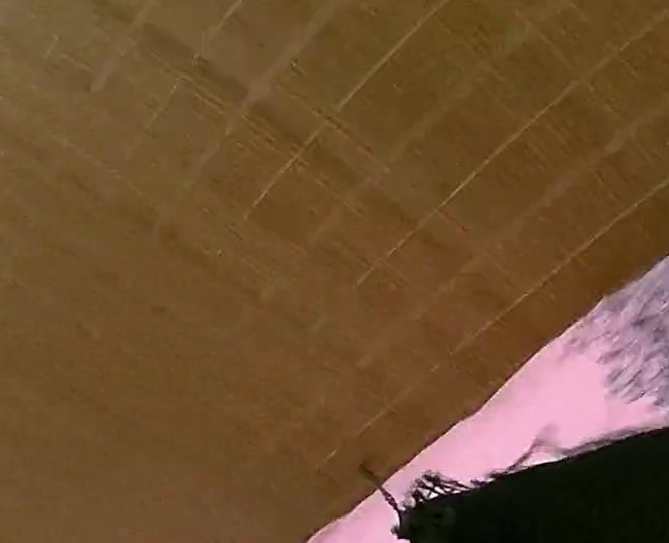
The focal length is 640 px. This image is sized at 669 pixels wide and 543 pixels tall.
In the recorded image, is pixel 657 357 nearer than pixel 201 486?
Yes

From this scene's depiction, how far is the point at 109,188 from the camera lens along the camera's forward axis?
0.52m

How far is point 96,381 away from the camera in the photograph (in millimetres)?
620

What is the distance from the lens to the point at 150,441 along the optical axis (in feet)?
2.14

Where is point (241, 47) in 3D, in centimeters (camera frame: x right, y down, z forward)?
(-7.2, -16.8, 45.0)

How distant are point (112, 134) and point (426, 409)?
37.3 cm

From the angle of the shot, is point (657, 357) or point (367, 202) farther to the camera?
point (367, 202)

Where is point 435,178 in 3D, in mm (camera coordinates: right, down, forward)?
(73, -71, 470)

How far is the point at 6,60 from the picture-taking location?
464 mm

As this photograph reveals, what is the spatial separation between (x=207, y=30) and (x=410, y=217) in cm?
21.3

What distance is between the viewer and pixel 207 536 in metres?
0.72

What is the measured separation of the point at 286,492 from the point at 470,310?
30.0 centimetres

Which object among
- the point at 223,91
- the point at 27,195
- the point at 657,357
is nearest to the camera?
the point at 657,357

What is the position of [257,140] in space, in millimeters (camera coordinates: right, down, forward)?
(-60, -102, 482)

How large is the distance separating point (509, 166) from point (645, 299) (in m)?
0.14

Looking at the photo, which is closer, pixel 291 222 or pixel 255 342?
pixel 291 222

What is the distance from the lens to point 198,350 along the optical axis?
1.922ft

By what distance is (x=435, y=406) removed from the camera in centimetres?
57.1

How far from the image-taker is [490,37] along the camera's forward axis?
16.18 inches

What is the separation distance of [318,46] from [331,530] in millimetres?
409

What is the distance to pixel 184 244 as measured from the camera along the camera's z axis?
1.756 feet

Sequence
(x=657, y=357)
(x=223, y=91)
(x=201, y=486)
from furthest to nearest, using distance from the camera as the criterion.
(x=201, y=486) → (x=223, y=91) → (x=657, y=357)

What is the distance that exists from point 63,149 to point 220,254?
16.9cm
